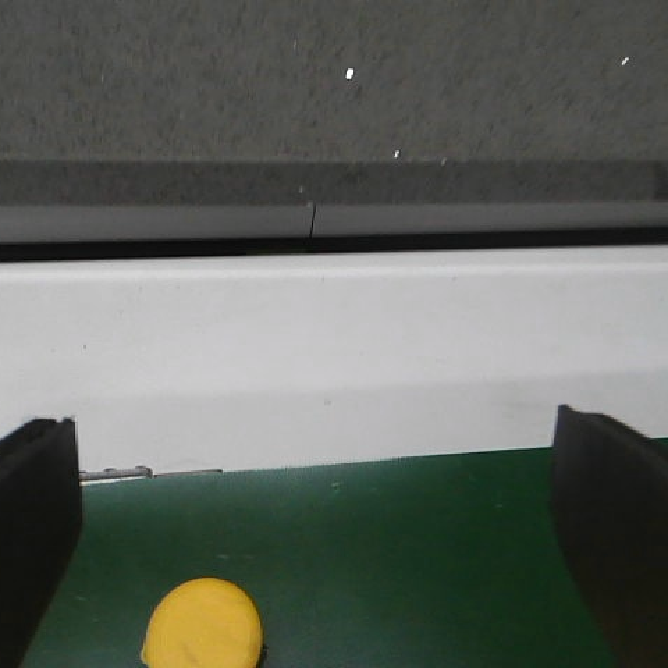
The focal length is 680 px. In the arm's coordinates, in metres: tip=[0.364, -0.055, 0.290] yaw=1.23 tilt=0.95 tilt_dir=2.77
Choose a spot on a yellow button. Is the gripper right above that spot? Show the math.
Yellow button: at (206, 622)
Where the gripper would land: (265, 664)
Error right in the image ≈ -0.025 m
Error up in the image ≈ 0.009 m
Image right, in the arm's axes = (cos(yaw), sin(yaw)) = (cos(1.23), sin(1.23)) = (0.334, 0.942)
Image up, in the arm's axes = (-sin(yaw), cos(yaw)) = (-0.942, 0.334)
Move = error right * image right + error up * image up = -0.025 * (0.334, 0.942) + 0.009 * (-0.942, 0.334) = (-0.017, -0.021) m
New position = tip + move = (0.364, -0.055) + (-0.017, -0.021) = (0.347, -0.076) m
Distance to move = sqrt((-0.017)^2 + (-0.021)^2) = 0.027 m
Lined up (within 0.02 m)? 0.027 >= 0.02, so no
